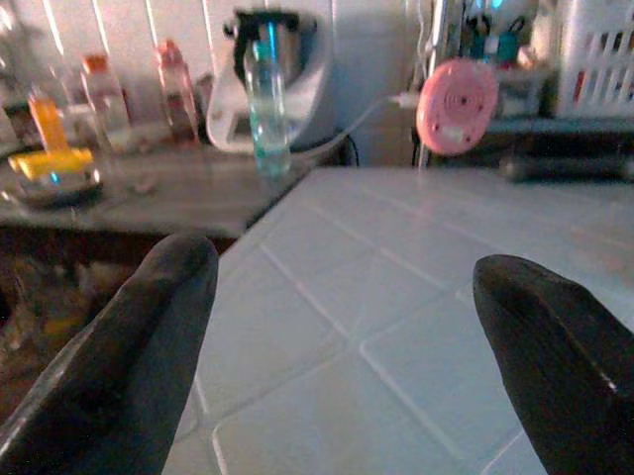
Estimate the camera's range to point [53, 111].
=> About 963 millimeters
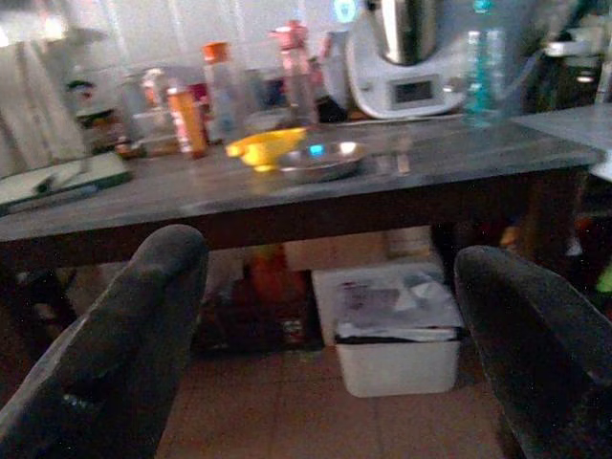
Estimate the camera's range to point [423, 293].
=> About 985 millimeters
